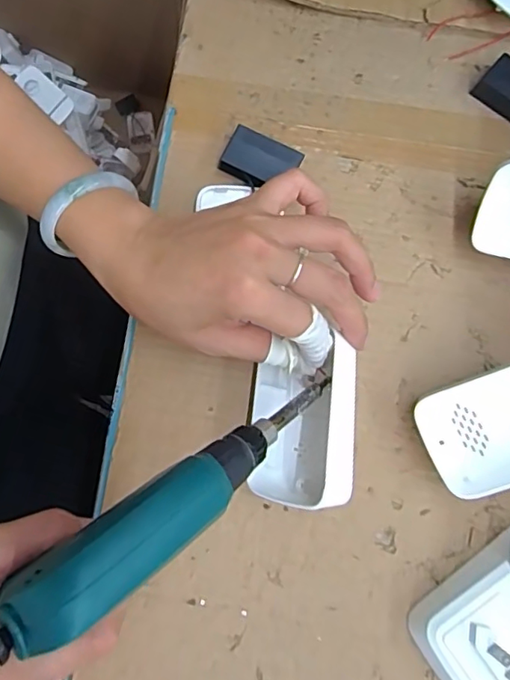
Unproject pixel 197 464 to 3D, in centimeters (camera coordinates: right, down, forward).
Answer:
(-2.6, 5.0, 23.4)

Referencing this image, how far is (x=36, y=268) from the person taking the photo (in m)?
0.48

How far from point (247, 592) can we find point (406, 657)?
92mm

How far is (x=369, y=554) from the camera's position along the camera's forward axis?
0.34 m

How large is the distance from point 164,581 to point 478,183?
319mm

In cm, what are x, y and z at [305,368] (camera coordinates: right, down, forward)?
(2.6, 1.3, 31.4)

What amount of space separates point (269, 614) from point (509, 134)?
1.124 ft

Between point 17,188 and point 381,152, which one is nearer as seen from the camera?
point 17,188

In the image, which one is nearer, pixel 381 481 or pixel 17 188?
pixel 17 188

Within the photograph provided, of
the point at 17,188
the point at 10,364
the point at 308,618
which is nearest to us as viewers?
the point at 17,188

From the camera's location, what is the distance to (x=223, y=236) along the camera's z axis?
259mm

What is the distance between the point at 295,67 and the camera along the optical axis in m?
0.36

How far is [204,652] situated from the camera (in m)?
0.32

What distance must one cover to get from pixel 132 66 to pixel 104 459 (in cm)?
97.5

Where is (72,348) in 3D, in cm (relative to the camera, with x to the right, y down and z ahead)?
(-17.7, 0.6, 50.0)

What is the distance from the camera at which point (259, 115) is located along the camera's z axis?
358 millimetres

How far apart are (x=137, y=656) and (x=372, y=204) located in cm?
30.4

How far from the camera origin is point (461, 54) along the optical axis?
0.38 meters

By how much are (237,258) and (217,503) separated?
0.11 metres

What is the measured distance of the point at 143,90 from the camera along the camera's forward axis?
1108mm

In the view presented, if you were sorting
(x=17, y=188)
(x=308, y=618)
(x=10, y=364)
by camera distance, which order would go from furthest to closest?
1. (x=10, y=364)
2. (x=308, y=618)
3. (x=17, y=188)

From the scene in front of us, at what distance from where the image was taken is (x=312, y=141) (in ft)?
1.19
